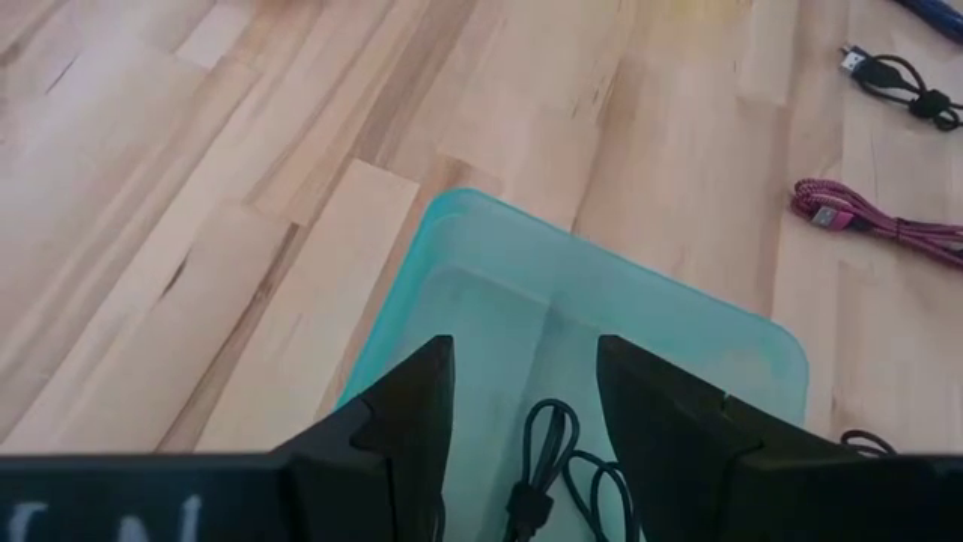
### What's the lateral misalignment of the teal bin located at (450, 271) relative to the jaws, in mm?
30 to the left

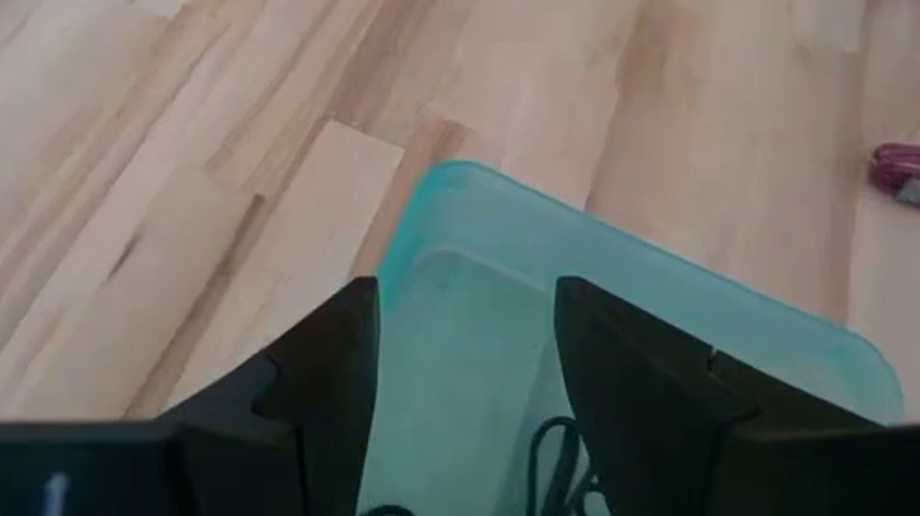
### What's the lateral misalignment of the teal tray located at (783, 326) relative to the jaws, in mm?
128 to the right

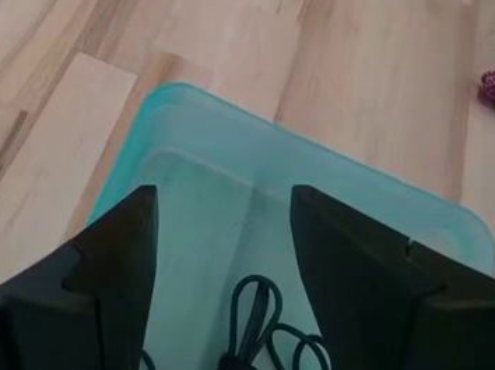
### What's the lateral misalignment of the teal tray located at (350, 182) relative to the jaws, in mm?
75 to the right

